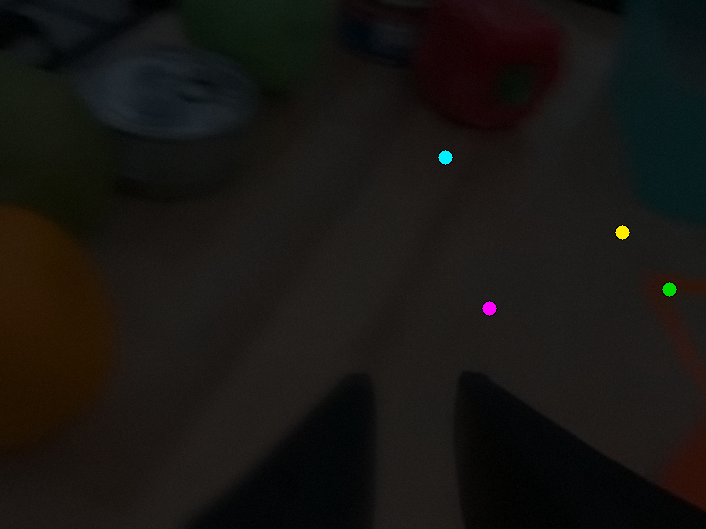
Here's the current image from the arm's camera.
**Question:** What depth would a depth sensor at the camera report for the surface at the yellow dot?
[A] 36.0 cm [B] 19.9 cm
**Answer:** [A] 36.0 cm

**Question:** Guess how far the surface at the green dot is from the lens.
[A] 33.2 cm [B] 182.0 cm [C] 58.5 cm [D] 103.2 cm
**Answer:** [A] 33.2 cm

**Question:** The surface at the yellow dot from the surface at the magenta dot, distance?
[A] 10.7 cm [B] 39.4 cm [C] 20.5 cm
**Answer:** [A] 10.7 cm

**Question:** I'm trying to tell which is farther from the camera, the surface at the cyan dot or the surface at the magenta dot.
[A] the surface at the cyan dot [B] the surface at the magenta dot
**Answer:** [A] the surface at the cyan dot

